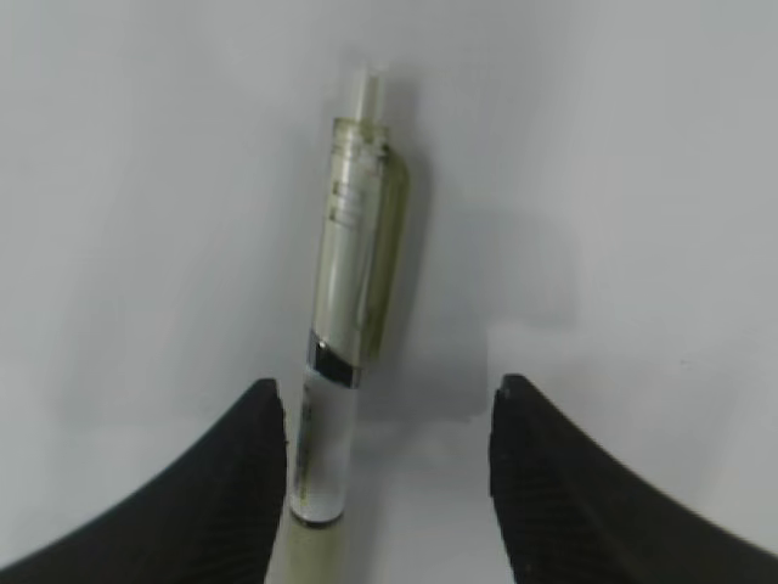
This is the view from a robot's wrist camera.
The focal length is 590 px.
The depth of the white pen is 11 centimeters.
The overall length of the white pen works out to 9 centimeters.
